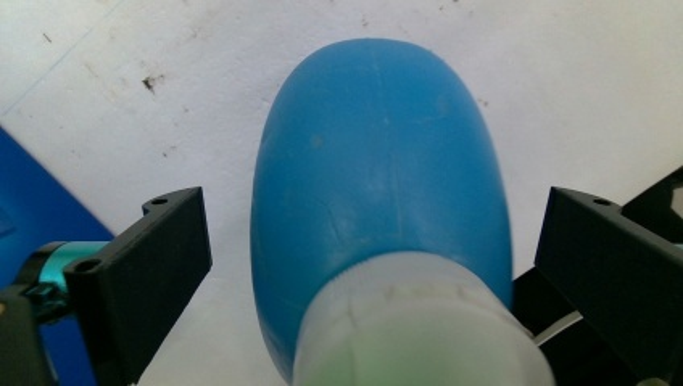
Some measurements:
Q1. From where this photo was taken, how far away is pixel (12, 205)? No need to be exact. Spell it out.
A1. eighteen centimetres

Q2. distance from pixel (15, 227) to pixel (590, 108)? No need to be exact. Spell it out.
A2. thirty-four centimetres

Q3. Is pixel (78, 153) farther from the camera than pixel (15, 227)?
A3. yes

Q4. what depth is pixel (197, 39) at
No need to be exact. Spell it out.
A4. twenty centimetres

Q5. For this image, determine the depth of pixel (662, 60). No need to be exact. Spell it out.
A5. twenty-two centimetres

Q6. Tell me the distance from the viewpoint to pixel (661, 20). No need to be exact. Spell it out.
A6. twenty-one centimetres

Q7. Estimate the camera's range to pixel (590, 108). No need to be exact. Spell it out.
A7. twenty-two centimetres

